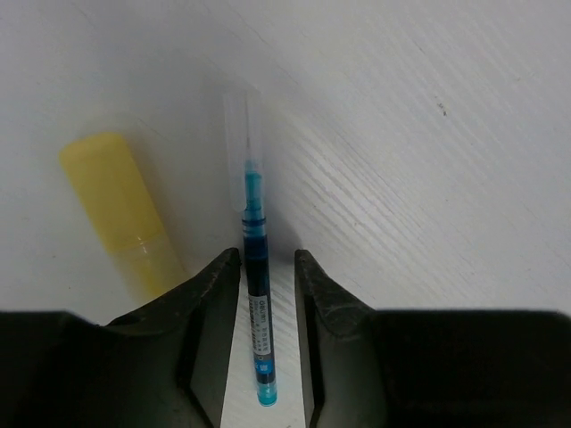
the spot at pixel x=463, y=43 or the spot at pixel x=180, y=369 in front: the spot at pixel x=180, y=369
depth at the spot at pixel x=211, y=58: 12.7 cm
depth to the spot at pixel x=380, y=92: 13.4 cm
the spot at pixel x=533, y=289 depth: 16.4 cm
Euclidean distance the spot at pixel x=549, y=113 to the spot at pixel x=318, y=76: 9.6 cm
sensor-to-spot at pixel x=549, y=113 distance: 14.0 cm
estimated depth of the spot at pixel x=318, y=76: 13.1 cm
